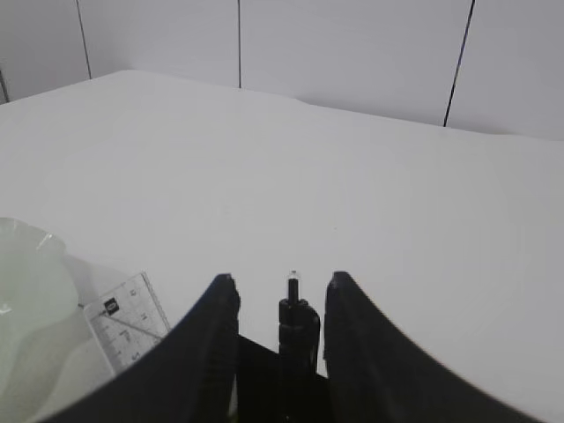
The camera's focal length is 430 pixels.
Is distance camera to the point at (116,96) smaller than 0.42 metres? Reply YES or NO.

NO.

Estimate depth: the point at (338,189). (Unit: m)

0.51 metres.

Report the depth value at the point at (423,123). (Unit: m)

0.74 metres.

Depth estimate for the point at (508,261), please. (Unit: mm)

401 millimetres.

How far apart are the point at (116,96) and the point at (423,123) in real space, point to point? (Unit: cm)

55 centimetres.

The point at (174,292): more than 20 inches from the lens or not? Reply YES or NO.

NO.

